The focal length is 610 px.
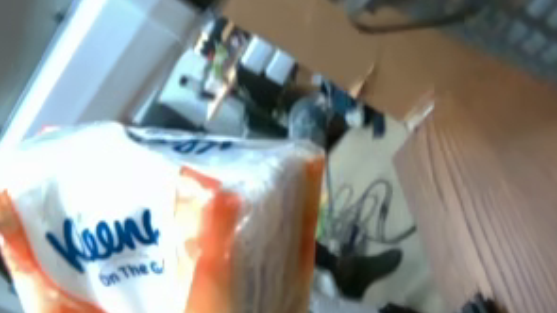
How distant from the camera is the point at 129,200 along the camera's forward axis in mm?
88

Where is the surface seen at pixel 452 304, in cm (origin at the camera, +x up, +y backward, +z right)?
(-16.3, -68.4, 18.8)

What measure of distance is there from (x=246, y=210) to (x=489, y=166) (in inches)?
28.32

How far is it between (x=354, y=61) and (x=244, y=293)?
909mm

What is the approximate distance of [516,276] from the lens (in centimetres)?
62.2

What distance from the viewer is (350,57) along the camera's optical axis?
96.9cm

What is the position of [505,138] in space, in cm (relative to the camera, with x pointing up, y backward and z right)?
(2.0, -75.9, 26.7)

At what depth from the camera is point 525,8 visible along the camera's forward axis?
0.569m

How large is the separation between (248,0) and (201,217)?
908 millimetres

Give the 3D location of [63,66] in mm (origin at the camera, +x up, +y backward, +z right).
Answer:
(47, -315, -113)

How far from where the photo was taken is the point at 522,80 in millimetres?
790

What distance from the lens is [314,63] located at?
3.256ft

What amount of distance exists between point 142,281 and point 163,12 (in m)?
0.225

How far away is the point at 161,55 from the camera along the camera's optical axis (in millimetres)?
310

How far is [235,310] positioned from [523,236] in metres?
0.616

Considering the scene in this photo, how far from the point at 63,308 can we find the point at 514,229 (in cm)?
63.1

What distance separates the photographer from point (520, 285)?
0.614m

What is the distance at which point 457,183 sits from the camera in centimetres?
79.9
